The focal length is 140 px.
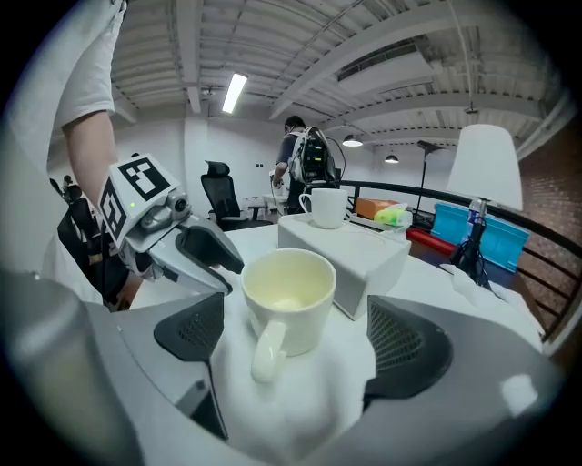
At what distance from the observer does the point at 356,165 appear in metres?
4.582

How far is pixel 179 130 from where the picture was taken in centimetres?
237.5

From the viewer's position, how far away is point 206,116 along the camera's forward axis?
2.433 meters

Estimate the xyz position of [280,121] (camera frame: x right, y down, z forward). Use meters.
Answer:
(-0.362, -3.204, 3.419)

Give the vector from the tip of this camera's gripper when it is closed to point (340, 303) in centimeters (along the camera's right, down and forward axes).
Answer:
(7.3, 4.9, 6.6)

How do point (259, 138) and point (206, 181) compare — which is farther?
point (259, 138)

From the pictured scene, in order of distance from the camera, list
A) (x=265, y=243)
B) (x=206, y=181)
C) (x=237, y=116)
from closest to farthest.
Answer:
(x=265, y=243), (x=206, y=181), (x=237, y=116)

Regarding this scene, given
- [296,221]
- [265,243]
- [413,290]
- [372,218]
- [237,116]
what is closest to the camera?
[413,290]

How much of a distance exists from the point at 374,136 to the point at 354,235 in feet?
19.092

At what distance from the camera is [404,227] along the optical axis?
0.441 meters

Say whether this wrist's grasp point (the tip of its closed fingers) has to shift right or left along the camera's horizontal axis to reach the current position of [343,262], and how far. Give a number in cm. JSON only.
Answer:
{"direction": "right", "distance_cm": 7.1}

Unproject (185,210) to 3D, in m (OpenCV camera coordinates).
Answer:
(-0.146, -0.027, 0.160)

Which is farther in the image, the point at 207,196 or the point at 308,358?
the point at 207,196

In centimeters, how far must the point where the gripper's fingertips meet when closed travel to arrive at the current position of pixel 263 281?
5.6

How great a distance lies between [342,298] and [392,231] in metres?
0.435

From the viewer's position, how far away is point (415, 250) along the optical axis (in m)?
0.344

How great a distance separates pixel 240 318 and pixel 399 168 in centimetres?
608.6

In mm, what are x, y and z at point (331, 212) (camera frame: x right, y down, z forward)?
(77, -36, 267)

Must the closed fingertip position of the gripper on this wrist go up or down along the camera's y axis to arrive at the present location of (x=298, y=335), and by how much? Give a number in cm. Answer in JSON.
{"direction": "down", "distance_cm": 3.3}

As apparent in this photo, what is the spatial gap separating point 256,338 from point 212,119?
14.388 ft

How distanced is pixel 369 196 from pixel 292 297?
4.927 metres

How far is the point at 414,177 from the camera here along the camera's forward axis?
368.1cm

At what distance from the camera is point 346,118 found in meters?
3.176

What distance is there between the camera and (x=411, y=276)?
23.0cm

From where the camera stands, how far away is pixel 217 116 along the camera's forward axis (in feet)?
8.690

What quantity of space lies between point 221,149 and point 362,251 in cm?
403.6

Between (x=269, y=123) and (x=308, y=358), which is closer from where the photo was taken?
(x=308, y=358)
